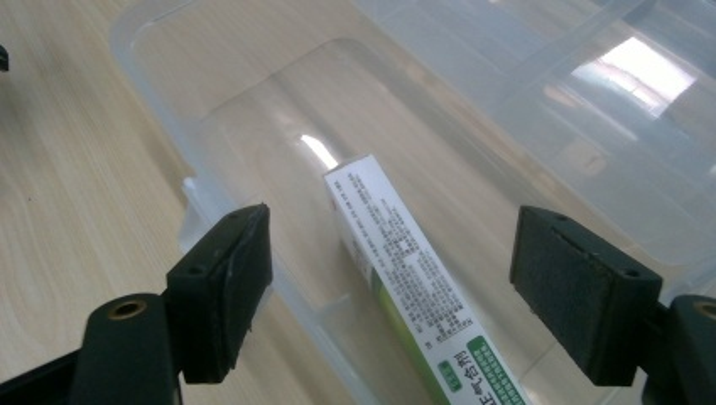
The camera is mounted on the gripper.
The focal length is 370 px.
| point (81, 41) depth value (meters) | 0.351 |
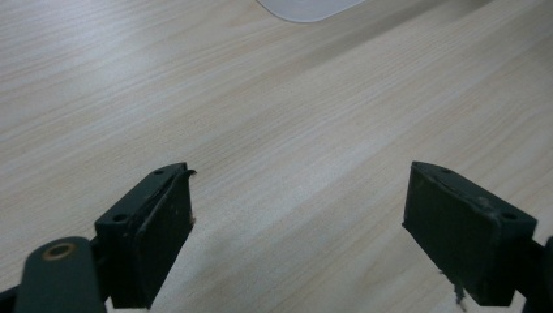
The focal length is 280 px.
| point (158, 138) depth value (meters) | 0.151 |
